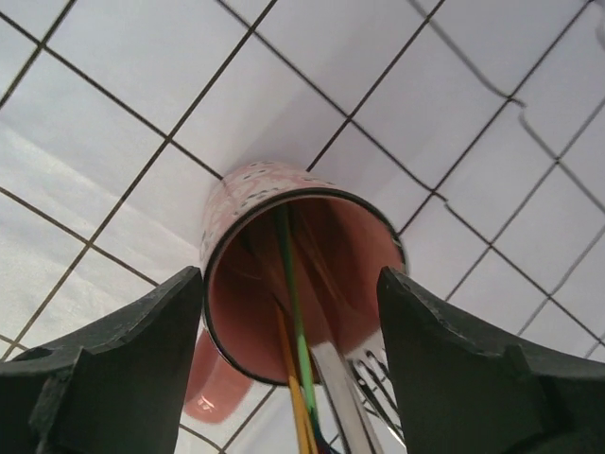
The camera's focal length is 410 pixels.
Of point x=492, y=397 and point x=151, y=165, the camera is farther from point x=151, y=165.
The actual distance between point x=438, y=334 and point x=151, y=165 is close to 21 cm.
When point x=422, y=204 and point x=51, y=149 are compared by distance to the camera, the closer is point x=51, y=149.
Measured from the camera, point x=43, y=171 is 24 cm away.
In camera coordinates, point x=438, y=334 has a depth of 9 cm.
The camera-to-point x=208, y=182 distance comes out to 26 cm.
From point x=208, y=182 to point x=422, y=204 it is 15 cm.
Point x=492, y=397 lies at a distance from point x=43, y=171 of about 26 cm.
